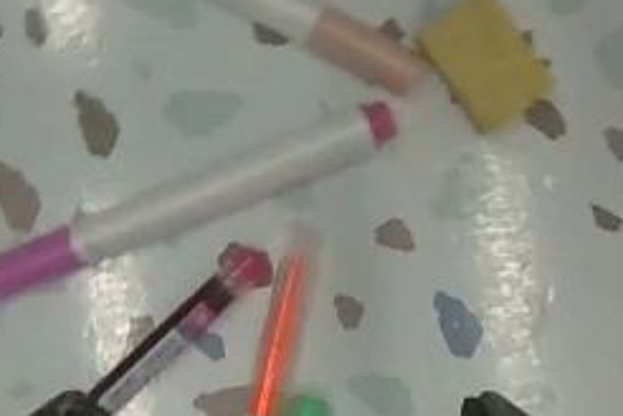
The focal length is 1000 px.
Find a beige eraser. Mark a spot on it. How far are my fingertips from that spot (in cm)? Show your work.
Where the fingertips would meet: pixel (279, 412), depth ≈ 14.9 cm
Beige eraser: pixel (484, 77), depth ≈ 25.8 cm
Ahead = object depth − fingertip depth = 25.8 − 14.9 = 10.9 cm
Right of the fingertips ≈ 5.2 cm
Down from the fingertips ≈ -7.3 cm
Total distance = √(ahead² + right² + down²) = √(10.9² + 5.2² + (-7.3)²) = 14.1 cm
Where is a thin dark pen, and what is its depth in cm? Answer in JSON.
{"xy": [181, 333], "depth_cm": 27.6}
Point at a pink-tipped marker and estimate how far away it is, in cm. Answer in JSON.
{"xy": [196, 199], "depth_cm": 27.4}
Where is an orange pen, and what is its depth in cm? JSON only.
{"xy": [269, 366], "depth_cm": 27.5}
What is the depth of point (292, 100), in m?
0.274
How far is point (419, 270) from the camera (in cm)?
27.6
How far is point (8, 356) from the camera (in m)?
0.285
